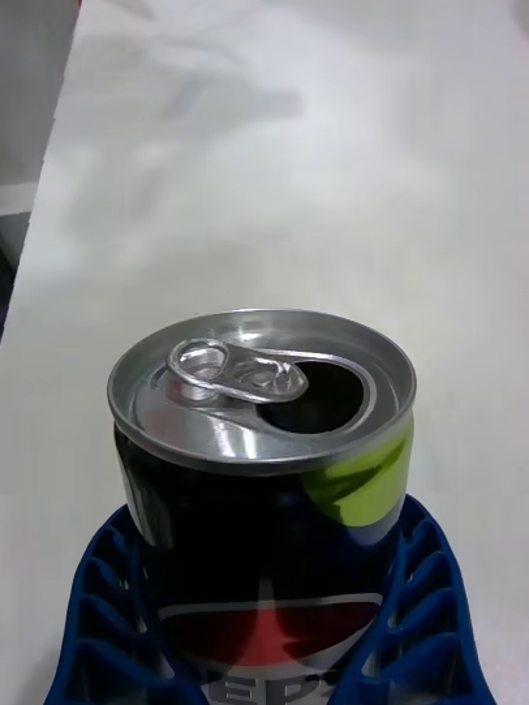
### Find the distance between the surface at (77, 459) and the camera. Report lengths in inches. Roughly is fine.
About 9 in.

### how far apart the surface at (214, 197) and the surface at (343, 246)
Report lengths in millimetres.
Roughly 88 mm in a straight line.

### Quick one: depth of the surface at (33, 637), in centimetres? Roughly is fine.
About 18 cm from the camera.

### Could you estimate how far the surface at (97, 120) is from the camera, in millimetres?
Somewhere near 365 mm.

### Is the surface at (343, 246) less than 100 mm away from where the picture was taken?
no

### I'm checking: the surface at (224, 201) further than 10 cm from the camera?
yes

